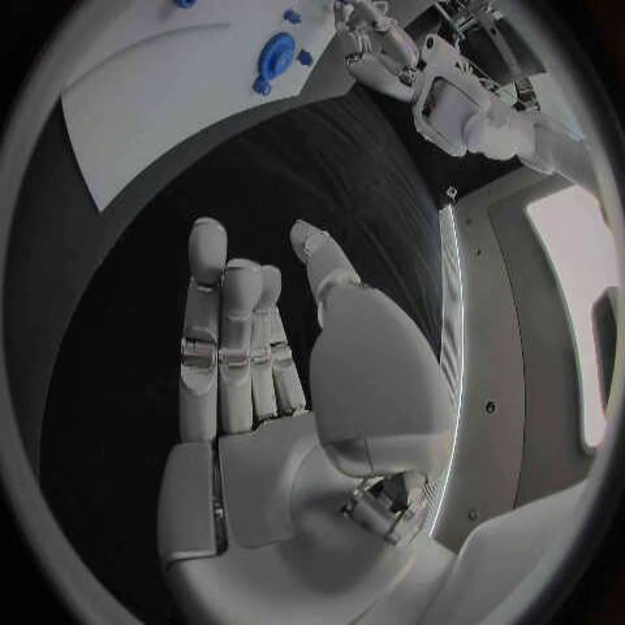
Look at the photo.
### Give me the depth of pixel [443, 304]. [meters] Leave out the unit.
1.620

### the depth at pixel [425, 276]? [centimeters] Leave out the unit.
143.4

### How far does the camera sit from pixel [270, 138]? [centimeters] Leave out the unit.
67.1

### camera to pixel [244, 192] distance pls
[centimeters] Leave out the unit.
58.2

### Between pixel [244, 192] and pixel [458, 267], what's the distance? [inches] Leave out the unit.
88.7

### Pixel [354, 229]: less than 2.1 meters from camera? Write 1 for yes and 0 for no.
1

